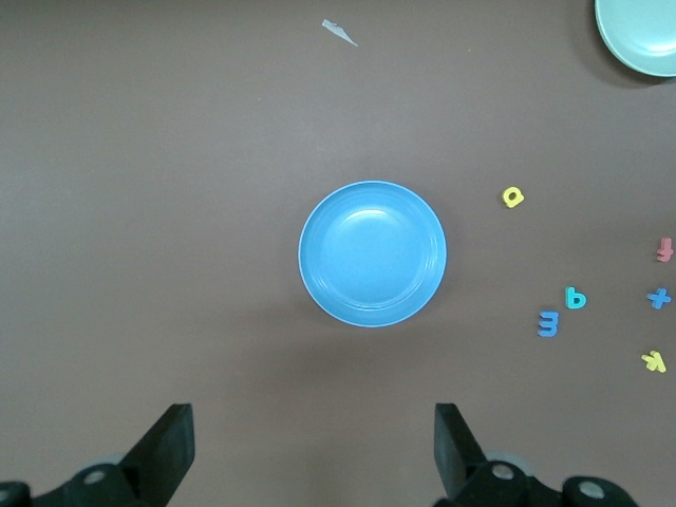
Q: Distance and direction, both horizontal and vertical, from the gripper's aim to the blue plate at pixel (x=372, y=248)?
A: right by 5.2cm / up by 4.0cm
Q: How far ahead, along the approach direction, is the blue plate at pixel (x=372, y=248) from the gripper fingers?
A: 40.6cm
